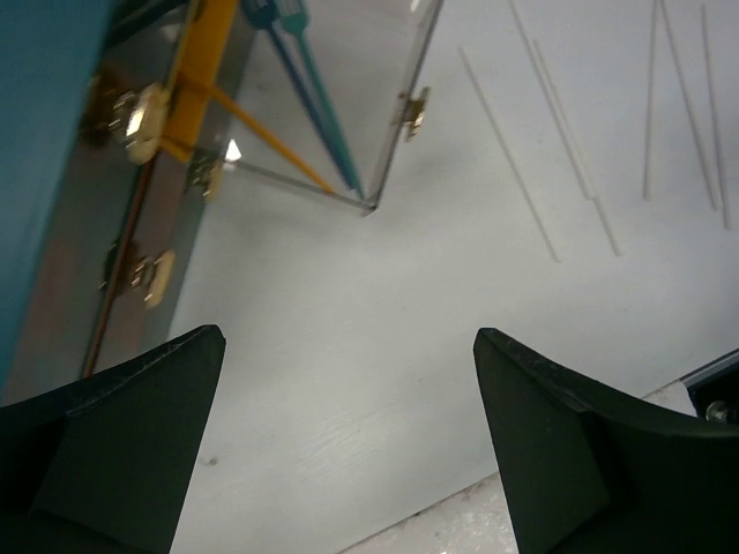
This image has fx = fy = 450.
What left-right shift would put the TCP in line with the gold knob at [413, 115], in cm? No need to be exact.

4 cm right.

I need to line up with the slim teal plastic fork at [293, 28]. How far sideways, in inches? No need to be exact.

2 in left.

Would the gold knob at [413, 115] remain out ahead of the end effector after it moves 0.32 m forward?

No.

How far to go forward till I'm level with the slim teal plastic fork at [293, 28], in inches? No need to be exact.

10 in.

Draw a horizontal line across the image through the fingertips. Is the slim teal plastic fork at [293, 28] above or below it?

Above.

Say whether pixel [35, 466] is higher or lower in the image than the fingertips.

Lower.

